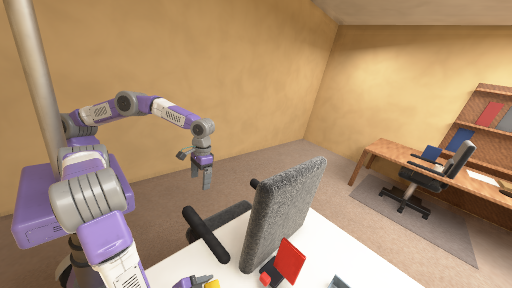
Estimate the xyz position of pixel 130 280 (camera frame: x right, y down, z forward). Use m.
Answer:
(-0.246, 0.268, 0.352)

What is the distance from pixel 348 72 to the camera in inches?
153.86

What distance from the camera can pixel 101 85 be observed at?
159.3 cm

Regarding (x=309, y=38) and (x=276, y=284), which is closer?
(x=276, y=284)

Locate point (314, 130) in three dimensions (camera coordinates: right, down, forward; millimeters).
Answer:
(1520, -351, 4660)

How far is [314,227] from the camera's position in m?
1.045

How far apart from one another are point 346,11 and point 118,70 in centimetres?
359.9

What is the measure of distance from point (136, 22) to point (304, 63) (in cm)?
289.8

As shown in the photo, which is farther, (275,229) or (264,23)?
(264,23)

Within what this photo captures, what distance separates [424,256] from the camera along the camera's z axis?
1.963 m

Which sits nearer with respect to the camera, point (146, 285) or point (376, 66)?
point (146, 285)

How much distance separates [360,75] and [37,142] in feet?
15.765

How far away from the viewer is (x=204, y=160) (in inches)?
25.99

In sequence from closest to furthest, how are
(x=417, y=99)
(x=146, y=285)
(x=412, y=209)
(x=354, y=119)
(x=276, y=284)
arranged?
(x=146, y=285) < (x=276, y=284) < (x=412, y=209) < (x=417, y=99) < (x=354, y=119)

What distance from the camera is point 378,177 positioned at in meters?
3.579

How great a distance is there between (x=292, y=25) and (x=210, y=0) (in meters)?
1.529

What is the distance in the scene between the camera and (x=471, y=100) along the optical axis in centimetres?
276.8

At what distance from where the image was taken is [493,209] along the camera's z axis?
278.3 centimetres

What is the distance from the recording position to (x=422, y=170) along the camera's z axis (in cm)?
234.8

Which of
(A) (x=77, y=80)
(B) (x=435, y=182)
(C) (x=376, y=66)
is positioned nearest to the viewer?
(A) (x=77, y=80)

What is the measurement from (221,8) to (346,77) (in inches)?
120.28

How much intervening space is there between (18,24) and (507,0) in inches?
153.18

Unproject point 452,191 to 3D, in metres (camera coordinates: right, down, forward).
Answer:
(3.356, 0.811, 3.063)
